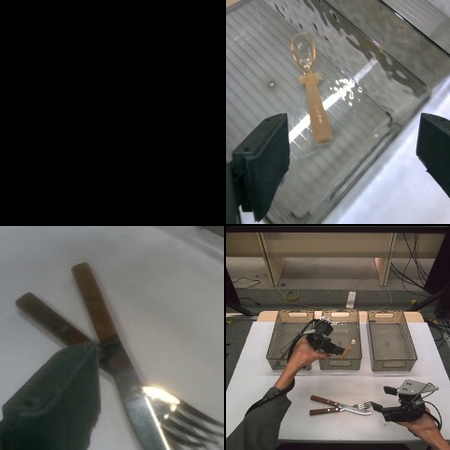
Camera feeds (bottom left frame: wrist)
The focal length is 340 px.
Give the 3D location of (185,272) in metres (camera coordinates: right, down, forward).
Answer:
(0.061, -0.054, 0.276)

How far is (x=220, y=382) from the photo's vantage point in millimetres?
202

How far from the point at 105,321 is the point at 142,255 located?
3.58 inches

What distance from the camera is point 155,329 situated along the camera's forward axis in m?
0.245

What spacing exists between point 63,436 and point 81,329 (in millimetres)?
190

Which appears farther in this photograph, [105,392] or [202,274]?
[202,274]

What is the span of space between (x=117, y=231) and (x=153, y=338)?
0.149 m

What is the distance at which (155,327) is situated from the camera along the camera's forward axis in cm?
24.6

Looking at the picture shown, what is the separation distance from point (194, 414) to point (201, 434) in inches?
0.51

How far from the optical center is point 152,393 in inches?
8.26

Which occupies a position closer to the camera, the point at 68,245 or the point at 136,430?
the point at 136,430

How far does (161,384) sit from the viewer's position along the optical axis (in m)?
0.213

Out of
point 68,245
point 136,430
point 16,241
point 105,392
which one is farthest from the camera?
point 16,241

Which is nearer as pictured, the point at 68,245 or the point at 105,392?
the point at 105,392

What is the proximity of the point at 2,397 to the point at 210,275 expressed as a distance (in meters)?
0.175

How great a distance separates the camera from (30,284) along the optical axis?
1.043 feet

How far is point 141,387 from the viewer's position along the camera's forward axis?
0.704 feet

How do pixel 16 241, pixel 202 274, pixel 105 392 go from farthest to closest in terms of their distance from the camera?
1. pixel 16 241
2. pixel 202 274
3. pixel 105 392

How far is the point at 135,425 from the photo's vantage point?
199 mm

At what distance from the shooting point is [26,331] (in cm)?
28.0

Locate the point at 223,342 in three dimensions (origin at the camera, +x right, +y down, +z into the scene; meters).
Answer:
(0.074, 0.003, 0.221)

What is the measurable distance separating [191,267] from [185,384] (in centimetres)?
11.4

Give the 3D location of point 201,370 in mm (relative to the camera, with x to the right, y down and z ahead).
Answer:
(57, 21, 211)
